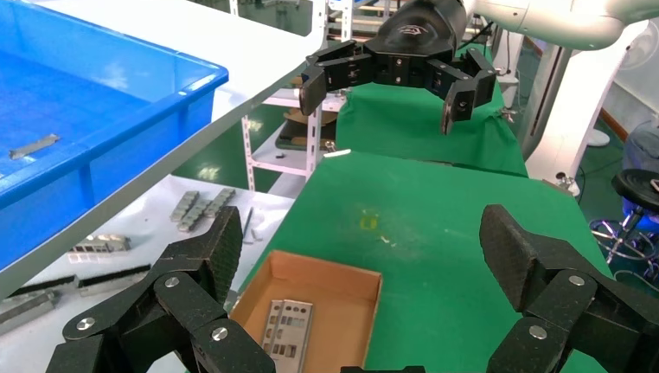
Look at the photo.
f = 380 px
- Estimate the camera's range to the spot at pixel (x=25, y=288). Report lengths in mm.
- The camera is 694 mm from the spot at pixel (x=25, y=288).
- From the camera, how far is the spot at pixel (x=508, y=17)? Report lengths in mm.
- Estimated at 519 mm.
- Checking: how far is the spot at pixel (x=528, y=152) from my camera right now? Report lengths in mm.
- It's 1865 mm away.
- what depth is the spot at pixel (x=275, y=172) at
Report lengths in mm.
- Around 2296 mm.
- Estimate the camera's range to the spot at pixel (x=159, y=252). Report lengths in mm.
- The spot at pixel (x=159, y=252) sits about 810 mm away.
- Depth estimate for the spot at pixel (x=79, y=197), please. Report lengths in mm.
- Estimated at 278 mm.
